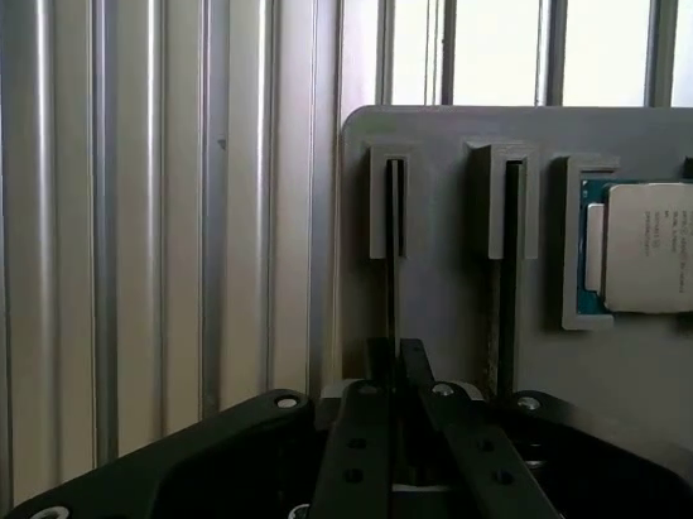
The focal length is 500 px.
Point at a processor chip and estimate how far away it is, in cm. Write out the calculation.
Location: (663, 225)
Endpoints: (660, 312), (665, 183)
Size in pixels = √((665 − 660)² + (312 − 183)²) = 129 px
Real size ≈ 4.2 cm
Distance = focal length × real size / size in pixels = 500 × 4.2 / 129 = 16.3 cm
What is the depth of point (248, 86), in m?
0.178
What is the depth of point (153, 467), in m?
0.081
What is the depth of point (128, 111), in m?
0.179
